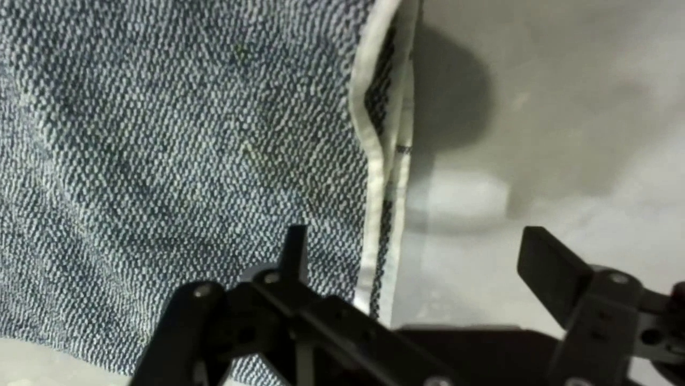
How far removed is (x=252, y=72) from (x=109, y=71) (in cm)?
6.2

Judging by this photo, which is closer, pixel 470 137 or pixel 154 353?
pixel 154 353

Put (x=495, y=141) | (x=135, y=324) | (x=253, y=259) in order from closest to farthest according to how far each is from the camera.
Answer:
(x=495, y=141) → (x=253, y=259) → (x=135, y=324)

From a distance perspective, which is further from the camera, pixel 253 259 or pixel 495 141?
pixel 253 259

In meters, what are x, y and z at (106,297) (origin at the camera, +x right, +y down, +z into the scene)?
(-0.136, 0.059, 0.227)

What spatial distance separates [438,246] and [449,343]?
114mm

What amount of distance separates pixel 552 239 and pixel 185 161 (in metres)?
0.159

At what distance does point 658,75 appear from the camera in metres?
0.158

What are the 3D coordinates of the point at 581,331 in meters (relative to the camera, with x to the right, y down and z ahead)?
(0.052, 0.030, 0.086)

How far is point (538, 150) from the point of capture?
17.6 cm

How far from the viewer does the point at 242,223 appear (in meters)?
0.194

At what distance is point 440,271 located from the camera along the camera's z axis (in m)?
0.207

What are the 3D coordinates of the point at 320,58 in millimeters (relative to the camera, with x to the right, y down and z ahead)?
(-8, -52, 148)

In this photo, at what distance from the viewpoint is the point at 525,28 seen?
0.521ft

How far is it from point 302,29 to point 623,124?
139 mm

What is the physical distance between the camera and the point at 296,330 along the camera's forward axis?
9.6 centimetres

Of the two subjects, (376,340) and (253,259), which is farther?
(253,259)

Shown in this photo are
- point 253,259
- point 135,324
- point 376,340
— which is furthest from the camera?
point 135,324

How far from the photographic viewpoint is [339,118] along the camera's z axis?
0.166m

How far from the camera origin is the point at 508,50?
163 mm

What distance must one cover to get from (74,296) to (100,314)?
0.69 inches

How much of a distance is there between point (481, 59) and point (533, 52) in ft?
0.066

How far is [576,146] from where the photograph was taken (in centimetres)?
17.3
